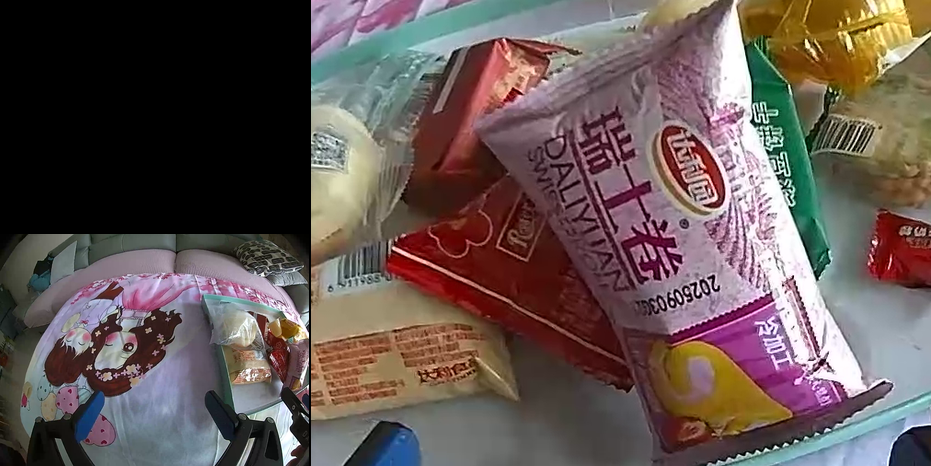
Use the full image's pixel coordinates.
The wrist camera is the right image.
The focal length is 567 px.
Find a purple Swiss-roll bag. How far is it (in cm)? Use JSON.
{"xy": [677, 238], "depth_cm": 10.7}
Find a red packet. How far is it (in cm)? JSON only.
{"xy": [493, 276], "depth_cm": 14.3}
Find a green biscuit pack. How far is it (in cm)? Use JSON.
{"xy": [916, 145], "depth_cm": 16.7}
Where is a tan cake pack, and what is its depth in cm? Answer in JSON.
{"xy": [364, 348], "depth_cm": 15.2}
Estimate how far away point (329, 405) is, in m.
0.155
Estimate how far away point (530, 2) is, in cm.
25.1
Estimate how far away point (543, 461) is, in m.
0.156
